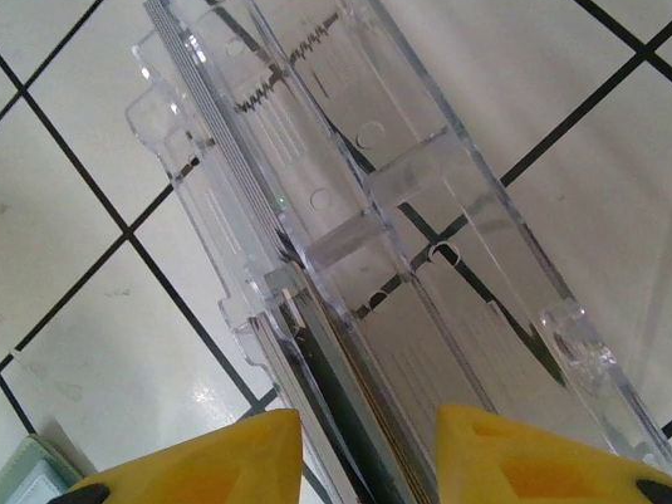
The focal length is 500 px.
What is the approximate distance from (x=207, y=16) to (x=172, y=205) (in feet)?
0.284

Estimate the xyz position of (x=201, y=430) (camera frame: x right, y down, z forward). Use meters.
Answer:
(-0.057, 0.076, 0.213)

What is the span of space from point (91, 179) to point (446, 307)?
6.90 inches

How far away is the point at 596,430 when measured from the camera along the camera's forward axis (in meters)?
0.168

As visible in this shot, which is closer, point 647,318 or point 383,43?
point 647,318

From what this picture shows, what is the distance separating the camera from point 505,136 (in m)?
0.183

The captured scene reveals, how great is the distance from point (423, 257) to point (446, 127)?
0.051m

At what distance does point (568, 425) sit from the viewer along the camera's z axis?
17.1cm

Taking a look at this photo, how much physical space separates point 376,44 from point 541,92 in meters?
0.068

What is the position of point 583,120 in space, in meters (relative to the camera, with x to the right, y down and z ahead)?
(0.090, -0.048, 0.175)

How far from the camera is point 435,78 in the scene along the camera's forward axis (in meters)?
0.192

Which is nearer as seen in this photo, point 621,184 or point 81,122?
point 621,184

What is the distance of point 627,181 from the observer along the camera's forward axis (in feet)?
0.557

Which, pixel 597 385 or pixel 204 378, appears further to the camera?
pixel 204 378

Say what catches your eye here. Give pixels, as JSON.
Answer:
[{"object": "clear box", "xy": [455, 321]}]

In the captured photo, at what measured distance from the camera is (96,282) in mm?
234

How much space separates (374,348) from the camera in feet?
0.625

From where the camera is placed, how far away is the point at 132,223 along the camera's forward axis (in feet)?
0.754
